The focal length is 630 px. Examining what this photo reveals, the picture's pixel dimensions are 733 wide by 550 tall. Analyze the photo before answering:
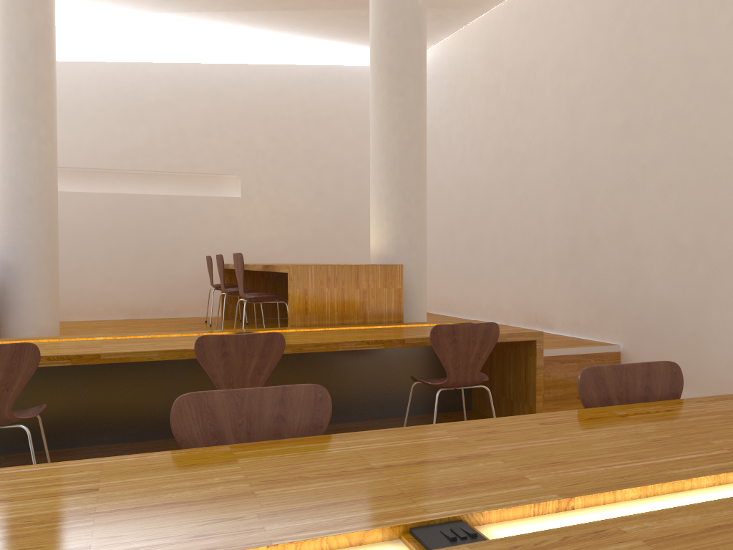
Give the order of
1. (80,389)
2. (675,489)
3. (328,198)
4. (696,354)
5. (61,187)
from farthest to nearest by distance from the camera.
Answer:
1. (328,198)
2. (61,187)
3. (696,354)
4. (80,389)
5. (675,489)

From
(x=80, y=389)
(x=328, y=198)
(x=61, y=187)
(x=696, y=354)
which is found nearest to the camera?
(x=80, y=389)

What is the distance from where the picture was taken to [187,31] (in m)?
7.17

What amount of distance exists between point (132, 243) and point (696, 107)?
5.57m

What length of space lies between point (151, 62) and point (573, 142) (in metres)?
4.64

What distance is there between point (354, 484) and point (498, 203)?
17.9ft

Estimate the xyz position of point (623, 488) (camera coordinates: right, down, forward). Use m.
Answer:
(0.45, 0.37, 1.12)

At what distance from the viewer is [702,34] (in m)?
4.06

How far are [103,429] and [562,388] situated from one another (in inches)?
121

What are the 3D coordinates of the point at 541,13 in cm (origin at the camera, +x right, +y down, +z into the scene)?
(155, -232, 564)

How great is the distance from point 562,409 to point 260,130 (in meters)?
4.84

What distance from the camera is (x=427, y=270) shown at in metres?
7.85

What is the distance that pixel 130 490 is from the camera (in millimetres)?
1110

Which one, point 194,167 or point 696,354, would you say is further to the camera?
point 194,167

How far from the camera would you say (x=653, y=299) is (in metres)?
4.46

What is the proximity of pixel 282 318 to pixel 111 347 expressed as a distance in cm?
412

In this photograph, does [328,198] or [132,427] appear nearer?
[132,427]

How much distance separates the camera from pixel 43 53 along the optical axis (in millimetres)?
5003

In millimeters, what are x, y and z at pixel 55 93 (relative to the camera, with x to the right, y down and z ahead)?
(-2522, -1471, 5148)

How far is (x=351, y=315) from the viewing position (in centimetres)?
403

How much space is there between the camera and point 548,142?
18.2 feet

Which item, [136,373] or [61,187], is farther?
[61,187]

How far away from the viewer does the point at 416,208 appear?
4.64m
